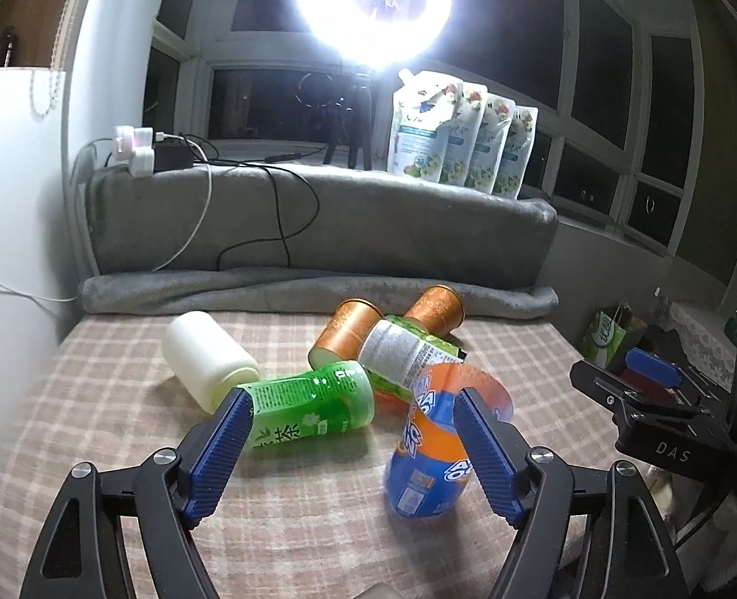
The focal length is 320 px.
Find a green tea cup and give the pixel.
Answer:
(308, 412)

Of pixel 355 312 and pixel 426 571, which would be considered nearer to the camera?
pixel 426 571

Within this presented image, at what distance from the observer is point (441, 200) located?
1.566 ft

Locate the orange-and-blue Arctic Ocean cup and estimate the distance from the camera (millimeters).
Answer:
(432,455), 173 millimeters

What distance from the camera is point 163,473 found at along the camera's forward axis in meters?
0.064

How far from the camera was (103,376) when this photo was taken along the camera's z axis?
27.2 centimetres

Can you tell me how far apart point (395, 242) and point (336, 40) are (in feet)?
1.207

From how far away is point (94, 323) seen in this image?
339mm

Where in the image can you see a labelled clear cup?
(401,351)

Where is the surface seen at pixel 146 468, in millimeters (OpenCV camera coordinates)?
(-61, 47, 63)

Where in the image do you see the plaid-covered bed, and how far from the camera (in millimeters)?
[100,427], 215 millimeters

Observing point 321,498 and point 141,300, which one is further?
point 141,300

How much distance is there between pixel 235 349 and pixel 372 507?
189 mm

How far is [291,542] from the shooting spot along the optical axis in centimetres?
18.4

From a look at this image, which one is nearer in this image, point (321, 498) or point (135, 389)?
point (321, 498)

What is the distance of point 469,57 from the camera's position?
100.9 cm

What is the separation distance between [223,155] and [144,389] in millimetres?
970

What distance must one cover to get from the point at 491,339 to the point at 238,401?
451 mm

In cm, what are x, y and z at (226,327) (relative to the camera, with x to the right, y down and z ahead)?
(-19.2, 3.7, 40.2)

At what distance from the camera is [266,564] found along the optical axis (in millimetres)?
162

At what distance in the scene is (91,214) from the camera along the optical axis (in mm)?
338

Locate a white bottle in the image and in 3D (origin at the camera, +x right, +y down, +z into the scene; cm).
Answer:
[203,358], at (-14.8, 5.3, 25.6)
